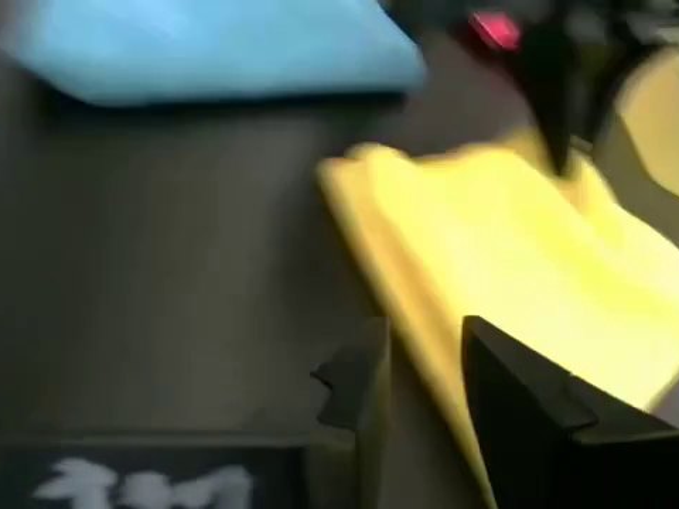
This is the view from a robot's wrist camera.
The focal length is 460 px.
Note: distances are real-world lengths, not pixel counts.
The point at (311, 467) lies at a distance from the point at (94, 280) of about 12.7cm.
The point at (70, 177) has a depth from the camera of 15.8cm.
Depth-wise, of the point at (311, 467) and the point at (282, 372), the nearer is the point at (311, 467).
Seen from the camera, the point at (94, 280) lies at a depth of 14.3cm.
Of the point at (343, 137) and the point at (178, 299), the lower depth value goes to the point at (178, 299).
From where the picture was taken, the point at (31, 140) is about 16.0cm away.
